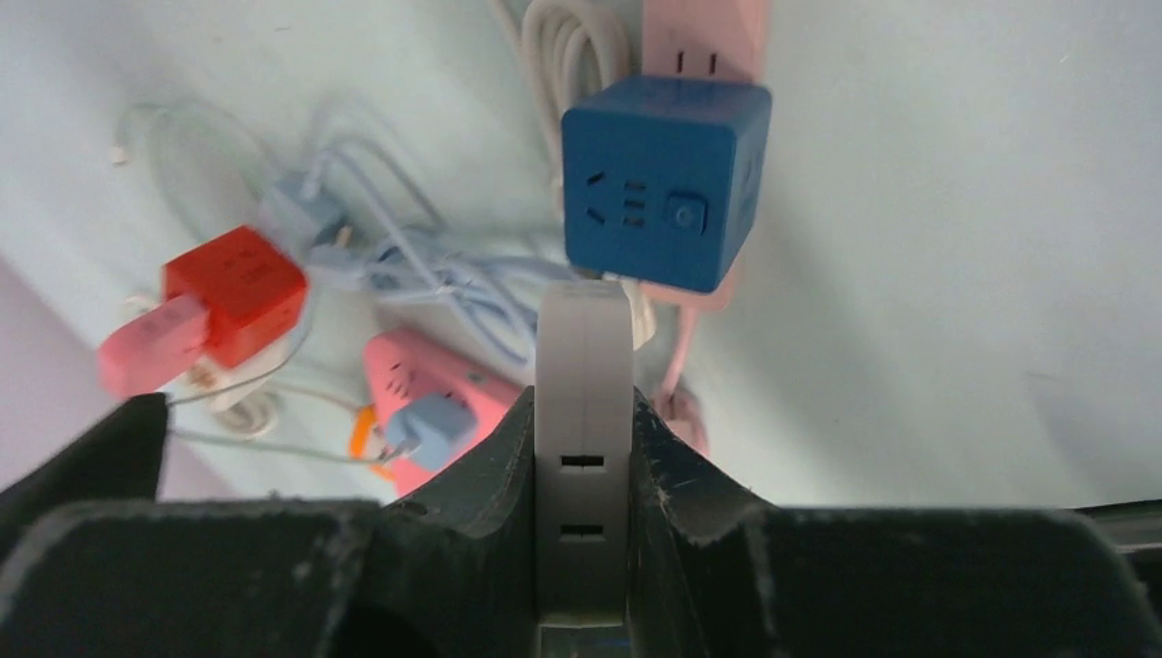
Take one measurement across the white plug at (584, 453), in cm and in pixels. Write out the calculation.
Actual size ≈ 1.7 cm
Edge pixels: (535, 453), (631, 453)
Size in the image = 631 - 535 = 96 px
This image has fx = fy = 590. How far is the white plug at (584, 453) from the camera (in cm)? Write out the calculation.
Depth = focal length · actual size / size in the image = 590 · 1.7 / 96 = 10.4 cm
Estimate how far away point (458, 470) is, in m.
0.091
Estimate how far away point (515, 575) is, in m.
0.087
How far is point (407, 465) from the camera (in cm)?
41.5
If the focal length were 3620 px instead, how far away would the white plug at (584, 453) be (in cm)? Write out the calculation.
Depth = focal length · actual size / size in the image = 3620 · 1.7 / 96 = 64.1 cm
